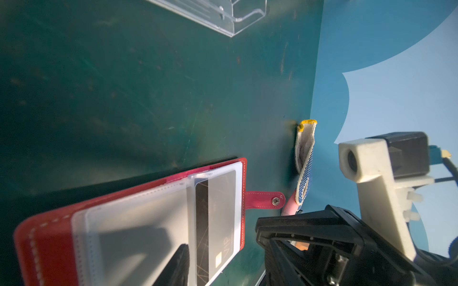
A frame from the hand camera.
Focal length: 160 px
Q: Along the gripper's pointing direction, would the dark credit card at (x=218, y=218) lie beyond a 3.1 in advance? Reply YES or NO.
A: NO
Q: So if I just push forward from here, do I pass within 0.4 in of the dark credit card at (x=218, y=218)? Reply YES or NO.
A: NO
